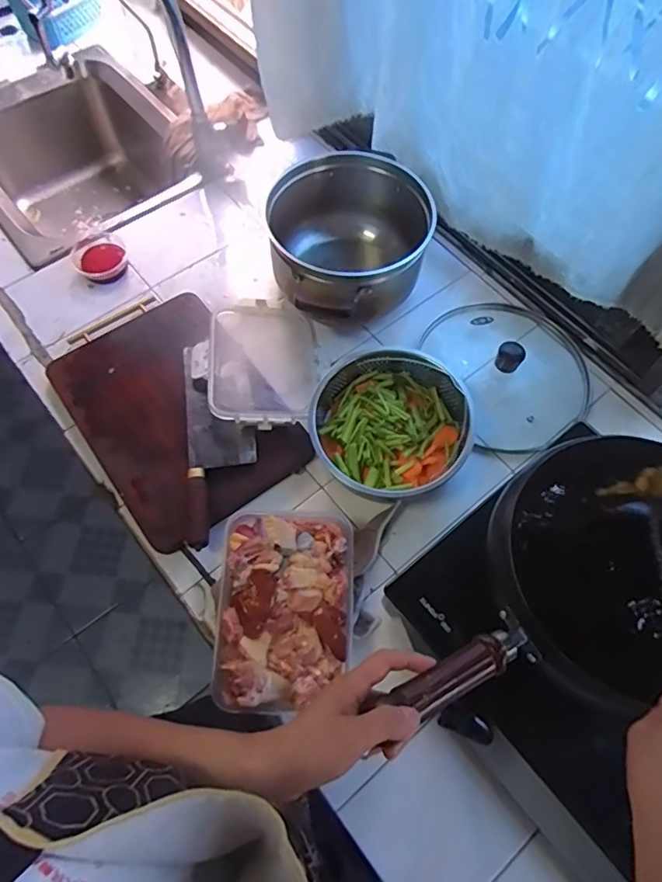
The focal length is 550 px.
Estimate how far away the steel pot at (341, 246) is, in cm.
82.6
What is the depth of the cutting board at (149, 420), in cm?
76.7
